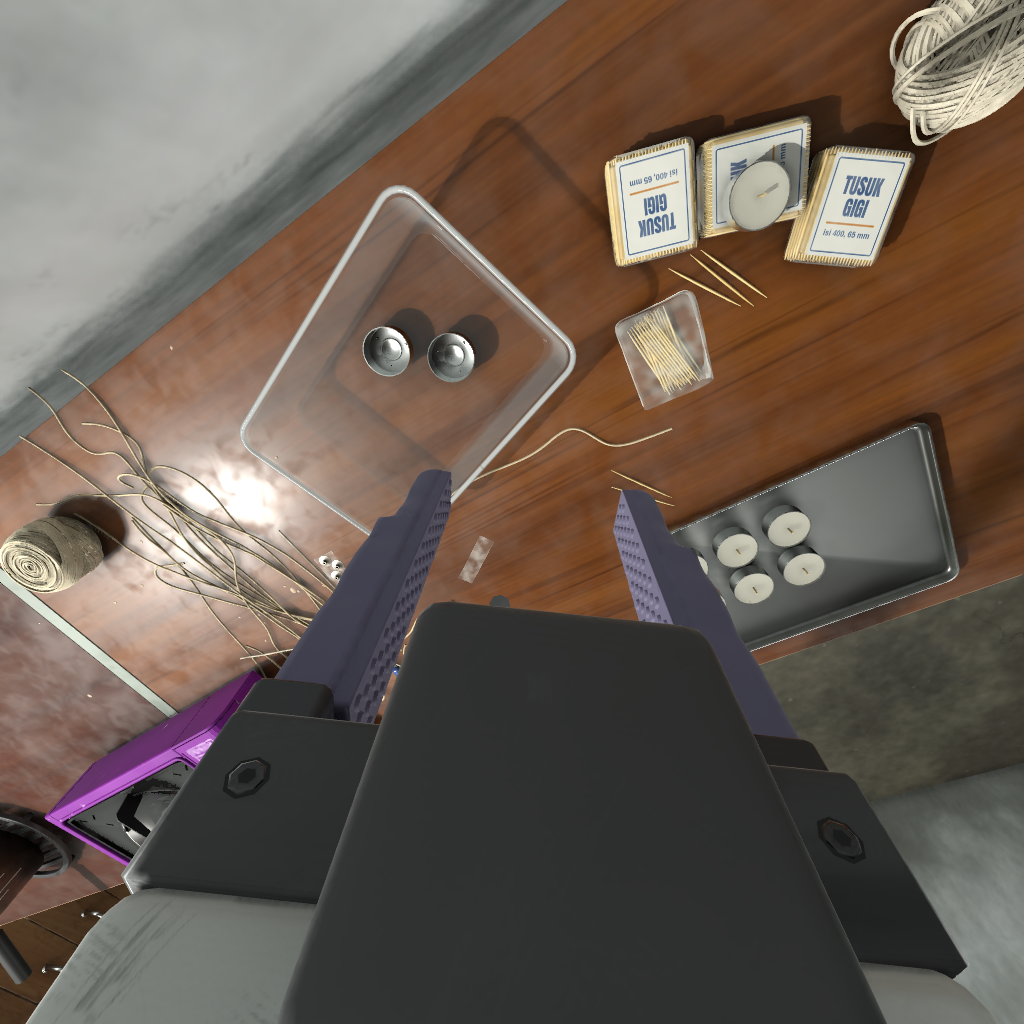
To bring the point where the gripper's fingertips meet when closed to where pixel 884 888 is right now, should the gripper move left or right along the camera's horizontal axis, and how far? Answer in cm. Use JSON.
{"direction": "right", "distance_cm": 3.1}

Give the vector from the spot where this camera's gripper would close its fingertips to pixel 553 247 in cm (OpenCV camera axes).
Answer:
(2.4, -19.6, 18.9)

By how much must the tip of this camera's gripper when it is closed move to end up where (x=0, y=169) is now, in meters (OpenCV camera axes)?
(-0.229, -0.144, 0.036)

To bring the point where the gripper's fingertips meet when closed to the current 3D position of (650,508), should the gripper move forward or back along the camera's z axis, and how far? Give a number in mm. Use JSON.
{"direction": "back", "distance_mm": 18}

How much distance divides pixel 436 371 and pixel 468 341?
0.037m

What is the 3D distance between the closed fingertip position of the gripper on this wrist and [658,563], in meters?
0.058

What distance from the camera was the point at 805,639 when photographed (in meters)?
0.514

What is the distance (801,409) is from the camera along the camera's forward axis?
1.322 ft

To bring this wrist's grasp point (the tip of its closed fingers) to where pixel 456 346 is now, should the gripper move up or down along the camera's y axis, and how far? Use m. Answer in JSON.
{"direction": "up", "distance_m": 0.132}

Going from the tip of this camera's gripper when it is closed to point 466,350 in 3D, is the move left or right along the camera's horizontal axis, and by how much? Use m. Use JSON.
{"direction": "left", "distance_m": 0.045}

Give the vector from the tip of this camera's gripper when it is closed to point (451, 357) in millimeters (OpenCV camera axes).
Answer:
(-58, -125, 225)

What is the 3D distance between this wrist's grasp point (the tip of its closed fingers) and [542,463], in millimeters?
272

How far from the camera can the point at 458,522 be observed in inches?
18.49

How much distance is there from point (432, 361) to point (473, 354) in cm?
3.9

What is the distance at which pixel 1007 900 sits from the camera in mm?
1414

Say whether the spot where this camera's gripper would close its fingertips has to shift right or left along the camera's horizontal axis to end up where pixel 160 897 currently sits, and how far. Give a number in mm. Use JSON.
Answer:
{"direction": "left", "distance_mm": 40}

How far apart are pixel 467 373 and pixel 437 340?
35mm

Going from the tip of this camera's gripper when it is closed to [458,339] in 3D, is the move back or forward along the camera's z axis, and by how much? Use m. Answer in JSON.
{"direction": "forward", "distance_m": 0.219}

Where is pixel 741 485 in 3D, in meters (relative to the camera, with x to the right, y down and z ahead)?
(0.212, -0.024, 0.437)

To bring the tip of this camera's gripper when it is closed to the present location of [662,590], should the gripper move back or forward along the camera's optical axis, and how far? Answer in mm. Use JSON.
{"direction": "back", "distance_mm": 57}
